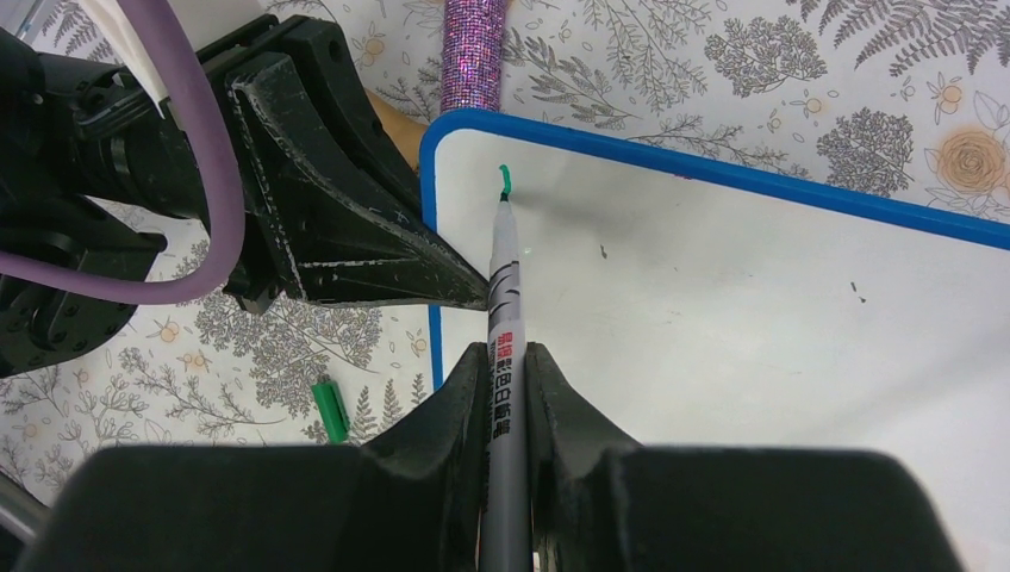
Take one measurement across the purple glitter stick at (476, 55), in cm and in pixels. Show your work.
True size ≈ 3.6 cm
Endpoints: (442, 54), (500, 57)
Size in pixels = √((500 − 442)² + (57 − 54)²) = 58 px
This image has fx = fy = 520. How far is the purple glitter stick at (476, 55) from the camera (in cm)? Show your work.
Distance = focal length × true size / size in pixels = 520 × 3.6 / 58 = 32.3 cm
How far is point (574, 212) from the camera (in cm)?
19.2
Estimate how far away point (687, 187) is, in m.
0.174
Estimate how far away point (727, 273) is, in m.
0.190
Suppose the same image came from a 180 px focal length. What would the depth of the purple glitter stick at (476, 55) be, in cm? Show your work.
Distance = focal length × true size / size in pixels = 180 × 3.6 / 58 = 11.2 cm
